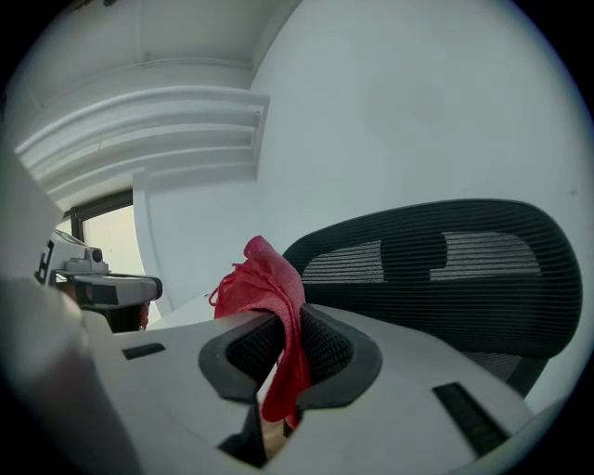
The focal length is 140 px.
the spot at (190, 145) depth: 91.0cm
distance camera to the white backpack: not in the image
the spot at (401, 162) to the cloth located at (266, 283) dist: 45.0cm
the spot at (263, 359) vs the spot at (279, 200) farther: the spot at (279, 200)
